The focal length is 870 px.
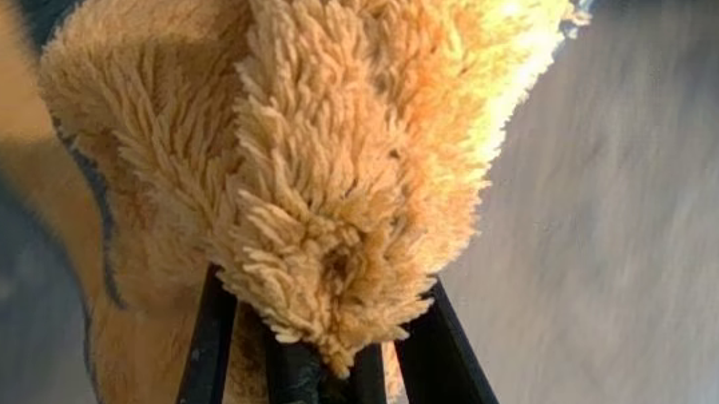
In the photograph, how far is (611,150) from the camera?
1.431ft

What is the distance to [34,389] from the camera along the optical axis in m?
0.339

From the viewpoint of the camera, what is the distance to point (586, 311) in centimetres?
46.8

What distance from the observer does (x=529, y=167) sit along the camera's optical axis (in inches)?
16.53

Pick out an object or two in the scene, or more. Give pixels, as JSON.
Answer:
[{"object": "cloth", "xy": [369, 76]}]

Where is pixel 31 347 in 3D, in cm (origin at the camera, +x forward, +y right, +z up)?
(33.1, -13.0, -5.7)

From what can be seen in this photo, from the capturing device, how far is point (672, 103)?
43.8 cm

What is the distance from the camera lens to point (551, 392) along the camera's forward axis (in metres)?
0.479

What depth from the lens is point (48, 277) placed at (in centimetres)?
32.3

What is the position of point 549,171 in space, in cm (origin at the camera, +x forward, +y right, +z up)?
(42.6, 8.6, 1.4)

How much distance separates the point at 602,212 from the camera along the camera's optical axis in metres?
0.449

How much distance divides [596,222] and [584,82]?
0.244 feet
